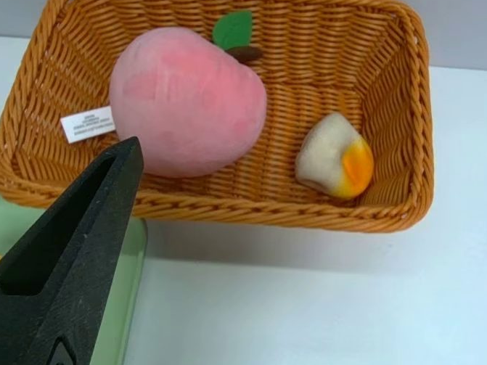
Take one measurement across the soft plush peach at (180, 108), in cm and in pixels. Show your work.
Physical size ≈ 11.7 cm
Opposite edges: (115, 65), (247, 152)
Size in pixels = √((247 - 115)² + (152 - 65)²) = 158 px
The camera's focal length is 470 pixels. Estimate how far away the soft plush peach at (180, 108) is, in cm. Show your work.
Depth = focal length · physical size / size in pixels = 470 · 11.7 / 158 = 34.8 cm
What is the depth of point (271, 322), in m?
0.358
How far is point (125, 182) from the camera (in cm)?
10.7
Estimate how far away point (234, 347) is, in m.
0.349
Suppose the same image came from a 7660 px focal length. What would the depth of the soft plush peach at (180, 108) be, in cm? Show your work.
Depth = focal length · physical size / size in pixels = 7660 · 11.7 / 158 = 567.2 cm
